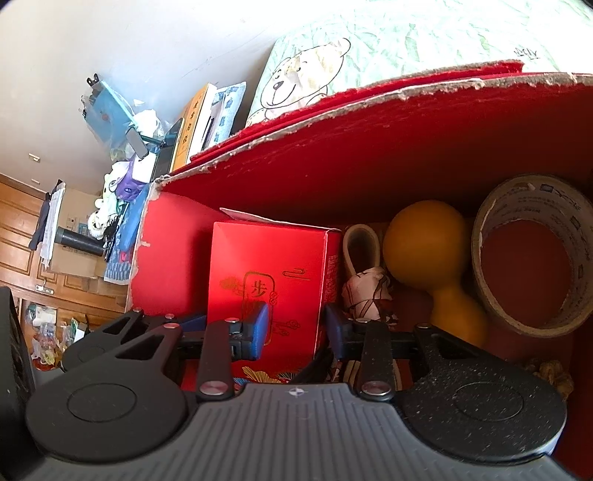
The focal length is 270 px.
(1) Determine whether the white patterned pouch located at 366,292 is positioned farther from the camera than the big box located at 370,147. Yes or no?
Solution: yes
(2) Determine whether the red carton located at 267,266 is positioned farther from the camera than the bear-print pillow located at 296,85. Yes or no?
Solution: no
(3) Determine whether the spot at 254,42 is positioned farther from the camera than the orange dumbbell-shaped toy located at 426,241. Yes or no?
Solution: yes
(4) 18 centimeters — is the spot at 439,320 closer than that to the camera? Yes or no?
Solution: yes
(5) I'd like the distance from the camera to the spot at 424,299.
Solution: 17.0 centimeters, roughly.
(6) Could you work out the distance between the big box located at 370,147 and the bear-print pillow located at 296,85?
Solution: Best guess: 28.9 centimeters.
